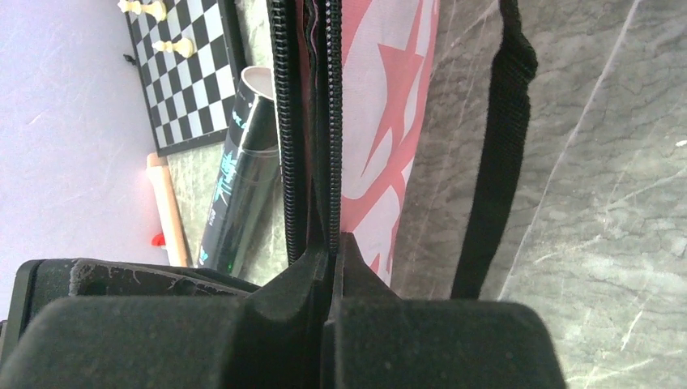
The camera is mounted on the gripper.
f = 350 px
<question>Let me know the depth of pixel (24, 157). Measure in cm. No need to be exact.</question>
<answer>55 centimeters</answer>
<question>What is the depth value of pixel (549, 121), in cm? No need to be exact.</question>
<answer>23 centimeters</answer>
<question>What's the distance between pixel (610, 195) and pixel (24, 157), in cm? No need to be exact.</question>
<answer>76 centimeters</answer>
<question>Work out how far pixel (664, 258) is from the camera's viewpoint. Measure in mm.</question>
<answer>201 millimeters</answer>
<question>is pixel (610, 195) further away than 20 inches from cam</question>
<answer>no</answer>
